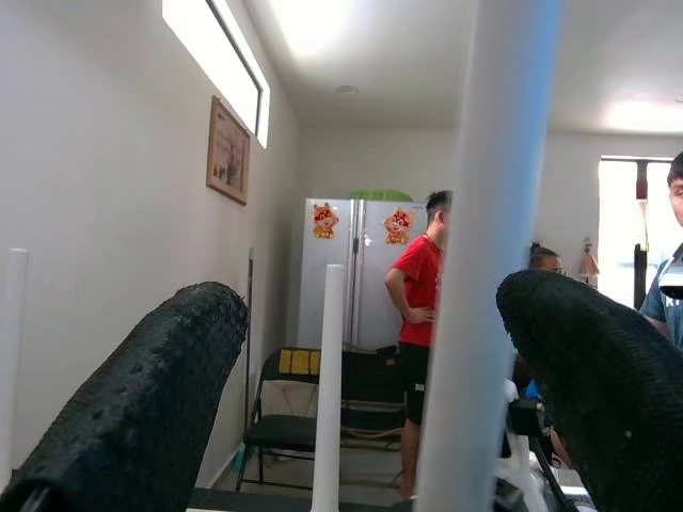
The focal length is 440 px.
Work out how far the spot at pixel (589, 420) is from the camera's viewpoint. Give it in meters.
0.068 meters
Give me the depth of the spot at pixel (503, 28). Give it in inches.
4.3 inches
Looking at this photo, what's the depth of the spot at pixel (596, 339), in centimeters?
7.0 centimeters
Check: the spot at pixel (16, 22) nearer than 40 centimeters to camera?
nope
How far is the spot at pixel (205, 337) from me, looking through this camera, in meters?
0.076 meters
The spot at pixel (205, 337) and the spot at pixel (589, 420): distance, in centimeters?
6.5 centimeters
